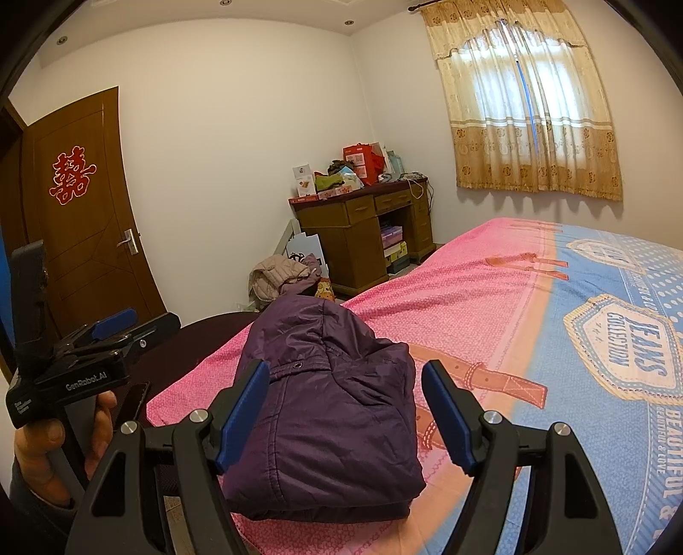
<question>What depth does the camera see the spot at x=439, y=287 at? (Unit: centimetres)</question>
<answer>About 58.9 centimetres.</answer>
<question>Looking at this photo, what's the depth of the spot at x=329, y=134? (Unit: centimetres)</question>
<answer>About 204.0 centimetres.</answer>
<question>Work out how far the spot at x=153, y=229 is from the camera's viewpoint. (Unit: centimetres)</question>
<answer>About 125.3 centimetres.</answer>
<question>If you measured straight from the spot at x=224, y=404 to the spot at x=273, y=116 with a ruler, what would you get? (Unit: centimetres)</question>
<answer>About 216.3 centimetres.</answer>
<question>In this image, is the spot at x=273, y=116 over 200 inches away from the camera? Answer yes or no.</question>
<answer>No.</answer>
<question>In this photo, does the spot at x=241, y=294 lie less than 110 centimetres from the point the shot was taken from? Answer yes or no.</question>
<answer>No.</answer>
